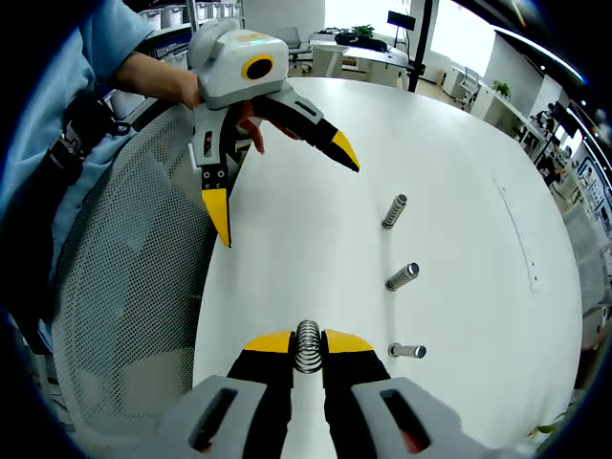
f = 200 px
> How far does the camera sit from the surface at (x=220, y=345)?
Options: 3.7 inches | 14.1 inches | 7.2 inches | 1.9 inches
7.2 inches
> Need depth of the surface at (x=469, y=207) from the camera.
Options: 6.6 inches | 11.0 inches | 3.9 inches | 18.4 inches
11.0 inches
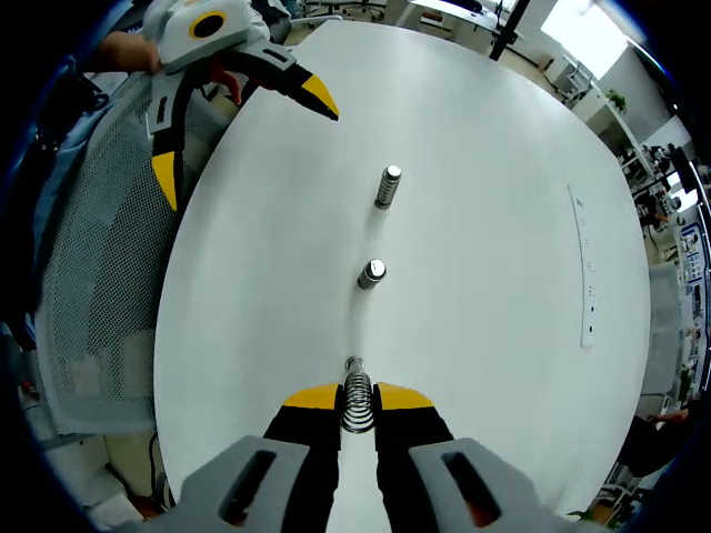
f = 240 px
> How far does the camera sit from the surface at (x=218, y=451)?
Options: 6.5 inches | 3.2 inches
6.5 inches
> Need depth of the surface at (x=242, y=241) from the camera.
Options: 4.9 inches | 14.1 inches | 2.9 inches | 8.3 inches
8.3 inches
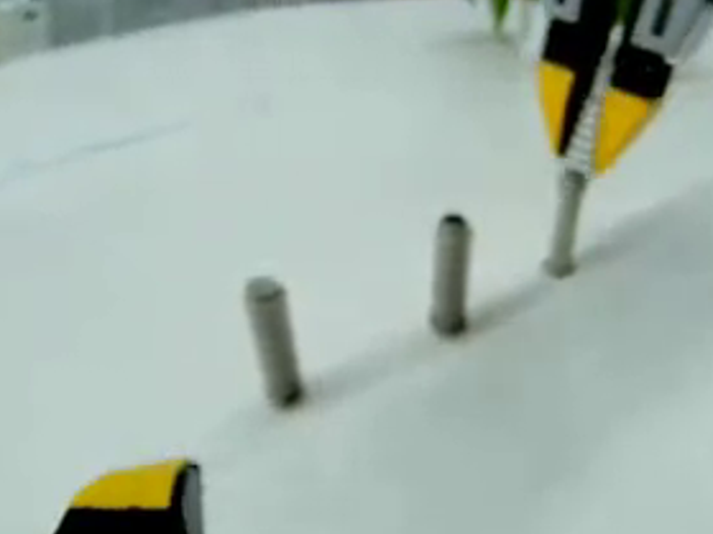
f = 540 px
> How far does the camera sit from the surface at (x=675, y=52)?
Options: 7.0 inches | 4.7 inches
7.0 inches
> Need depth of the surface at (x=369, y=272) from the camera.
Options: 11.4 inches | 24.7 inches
11.4 inches
